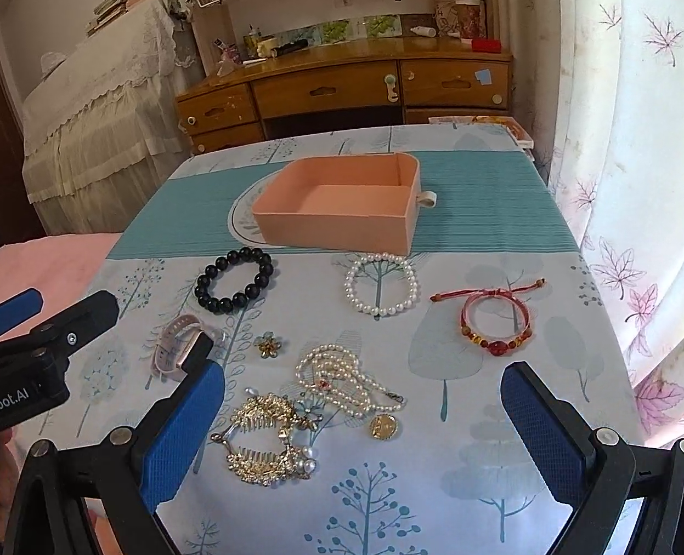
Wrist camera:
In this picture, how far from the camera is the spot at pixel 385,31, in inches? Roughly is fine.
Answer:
Roughly 46 in.
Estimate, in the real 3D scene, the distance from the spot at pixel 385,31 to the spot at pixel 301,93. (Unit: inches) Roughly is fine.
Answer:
Around 24 in, point to point.
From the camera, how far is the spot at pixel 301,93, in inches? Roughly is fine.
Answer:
38 in or so.
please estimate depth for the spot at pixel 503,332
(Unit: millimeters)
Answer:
253 mm from the camera.
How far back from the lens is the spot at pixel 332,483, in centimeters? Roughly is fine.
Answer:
20 cm, roughly.
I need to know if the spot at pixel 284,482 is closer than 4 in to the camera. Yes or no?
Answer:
No
